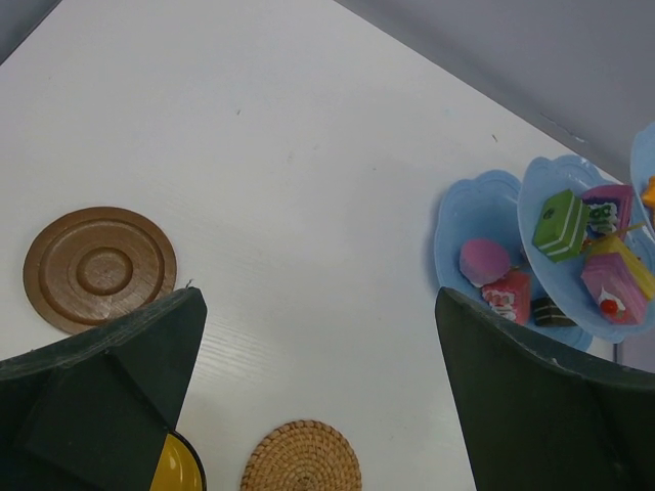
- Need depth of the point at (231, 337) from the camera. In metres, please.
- Roughly 0.353 m
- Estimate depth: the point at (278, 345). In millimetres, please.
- Roughly 367 mm
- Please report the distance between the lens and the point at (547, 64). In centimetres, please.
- Roughly 57.5 cm
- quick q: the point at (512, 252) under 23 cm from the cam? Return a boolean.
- False
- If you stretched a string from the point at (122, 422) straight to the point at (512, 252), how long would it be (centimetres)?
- Roughly 50.3 cm
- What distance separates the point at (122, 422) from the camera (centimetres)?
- Roughly 9.2 cm
